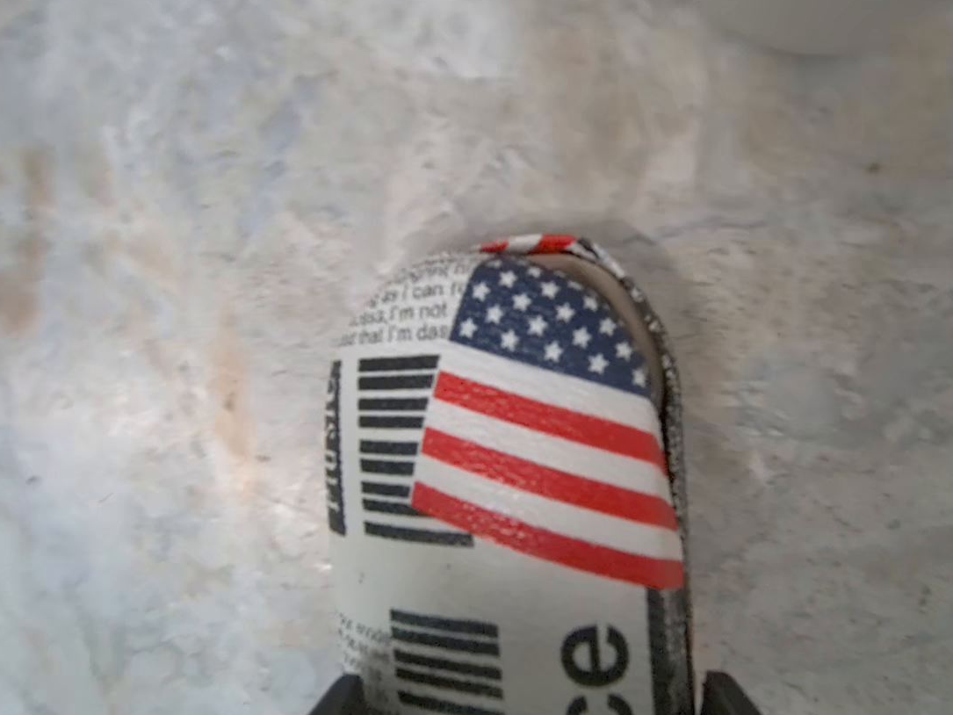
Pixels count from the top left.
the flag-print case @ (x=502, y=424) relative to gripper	Left by 0.1 inches, then up by 1.8 inches, then forward by 0.1 inches
